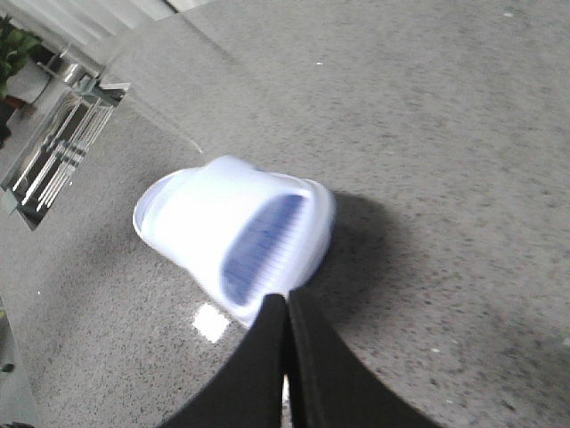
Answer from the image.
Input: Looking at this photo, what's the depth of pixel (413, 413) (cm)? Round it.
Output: 6 centimeters.
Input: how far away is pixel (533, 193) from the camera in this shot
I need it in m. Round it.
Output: 0.24 meters.
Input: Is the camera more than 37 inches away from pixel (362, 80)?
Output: No.
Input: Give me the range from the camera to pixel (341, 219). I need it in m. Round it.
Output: 0.32 meters.
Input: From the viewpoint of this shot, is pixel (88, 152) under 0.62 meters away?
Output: No.
